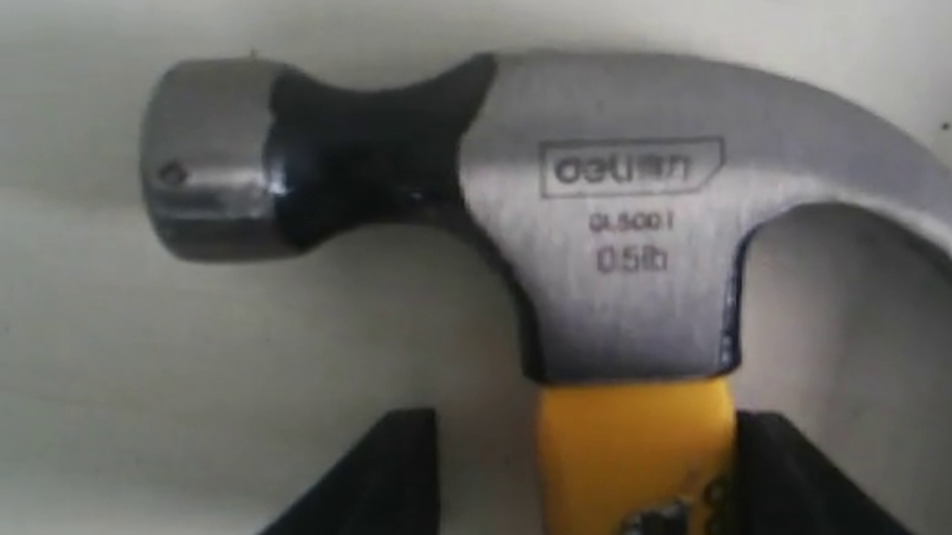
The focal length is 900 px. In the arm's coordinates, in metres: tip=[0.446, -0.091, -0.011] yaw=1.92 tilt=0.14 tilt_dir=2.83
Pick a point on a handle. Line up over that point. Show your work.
Handle: pixel (634, 455)
Going straight down, the gripper lands at: (594, 476)
Error right in the image ~ 0.003 m
Error up in the image ~ 0.008 m
Image right, in the arm's axes = (cos(yaw), sin(yaw)) = (cos(1.92), sin(1.92)) = (-0.342, 0.940)
Image up, in the arm's axes = (-sin(yaw), cos(yaw)) = (-0.940, -0.342)
Move = error right * image right + error up * image up = 0.003 * (-0.342, 0.940) + 0.008 * (-0.940, -0.342) = (-0.009, 0.000) m
Goal = tip + move = (0.446, -0.091) + (-0.009, 0.000) = (0.437, -0.091) m
Distance to move = sqrt((-0.009)**2 + 0.000**2) = 0.009 m
Already lined up (within 0.02 m)? 0.009 < 0.02, so yes
